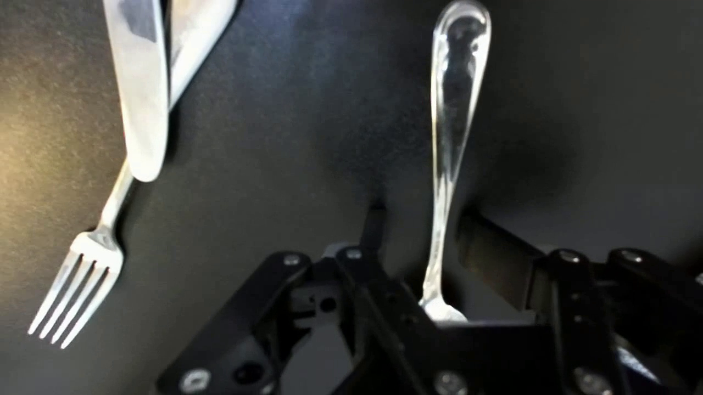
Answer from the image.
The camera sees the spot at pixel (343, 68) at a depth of 14 centimetres.
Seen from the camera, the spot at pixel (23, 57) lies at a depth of 15 centimetres.
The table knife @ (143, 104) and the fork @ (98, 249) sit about 8 centimetres from each other.
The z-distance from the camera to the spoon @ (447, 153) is 15 centimetres.
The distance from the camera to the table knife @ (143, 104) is 15 centimetres.
